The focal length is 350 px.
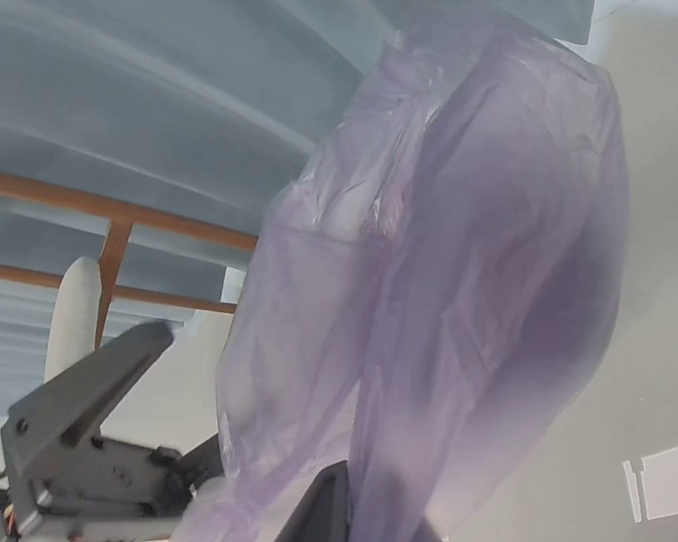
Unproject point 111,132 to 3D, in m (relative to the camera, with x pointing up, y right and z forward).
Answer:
(0.190, -0.311, 0.412)

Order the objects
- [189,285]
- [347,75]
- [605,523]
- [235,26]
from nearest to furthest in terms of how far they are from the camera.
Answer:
[605,523], [235,26], [347,75], [189,285]

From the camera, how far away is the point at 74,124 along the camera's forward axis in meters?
0.376

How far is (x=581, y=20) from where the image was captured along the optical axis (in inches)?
13.92

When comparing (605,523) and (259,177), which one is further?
(259,177)

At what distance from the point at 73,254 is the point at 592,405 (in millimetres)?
863

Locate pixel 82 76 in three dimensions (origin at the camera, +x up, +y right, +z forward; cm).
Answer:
(25.7, -33.8, 36.3)

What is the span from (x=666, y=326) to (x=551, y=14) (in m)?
0.438

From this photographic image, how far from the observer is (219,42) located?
36.6 cm

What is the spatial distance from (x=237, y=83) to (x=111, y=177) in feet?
0.965

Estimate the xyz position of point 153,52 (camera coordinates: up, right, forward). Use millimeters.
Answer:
(248, -213, 333)

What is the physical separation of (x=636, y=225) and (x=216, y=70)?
0.541m

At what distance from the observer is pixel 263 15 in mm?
375

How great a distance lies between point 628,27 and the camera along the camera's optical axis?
355 mm

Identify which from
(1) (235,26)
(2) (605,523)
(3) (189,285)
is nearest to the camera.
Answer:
(2) (605,523)

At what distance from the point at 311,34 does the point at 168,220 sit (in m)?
0.311

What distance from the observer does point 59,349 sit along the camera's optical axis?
11.69 inches

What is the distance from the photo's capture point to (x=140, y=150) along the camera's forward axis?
444mm

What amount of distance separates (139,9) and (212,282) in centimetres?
59.8

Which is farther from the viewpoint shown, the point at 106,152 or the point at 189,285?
the point at 189,285

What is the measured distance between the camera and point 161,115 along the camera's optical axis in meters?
0.452

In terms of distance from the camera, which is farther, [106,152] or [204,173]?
[204,173]

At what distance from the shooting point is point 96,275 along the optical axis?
14.45 inches
